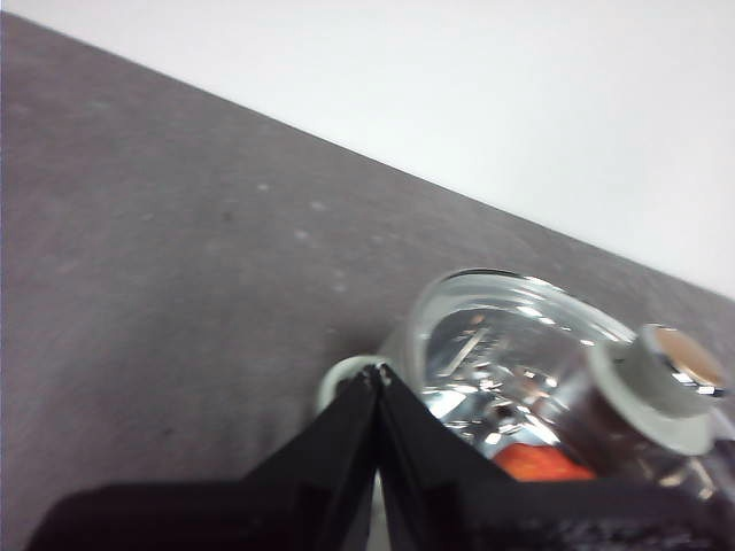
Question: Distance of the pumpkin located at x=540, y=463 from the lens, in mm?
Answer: 276

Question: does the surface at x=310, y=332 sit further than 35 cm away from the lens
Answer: yep

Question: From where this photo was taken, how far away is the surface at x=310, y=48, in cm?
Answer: 69.7

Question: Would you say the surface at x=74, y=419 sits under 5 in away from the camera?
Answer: nope

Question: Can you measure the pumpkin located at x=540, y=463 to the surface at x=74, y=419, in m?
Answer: 0.260

